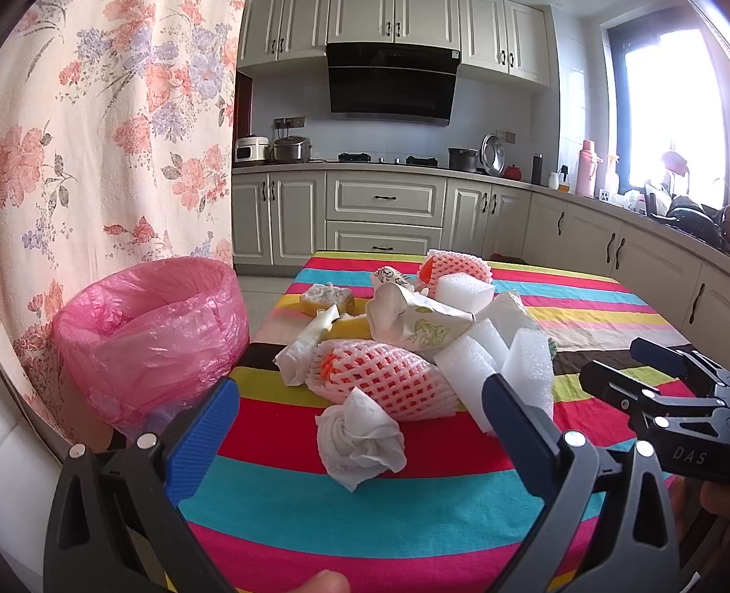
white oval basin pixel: Not found.
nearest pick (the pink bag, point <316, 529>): Point <316, 529>.
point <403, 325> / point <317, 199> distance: 169.9 centimeters.
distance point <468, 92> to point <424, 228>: 125.9 centimeters.
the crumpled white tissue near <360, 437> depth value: 17.0 centimeters.
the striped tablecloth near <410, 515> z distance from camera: 15.5 centimeters.
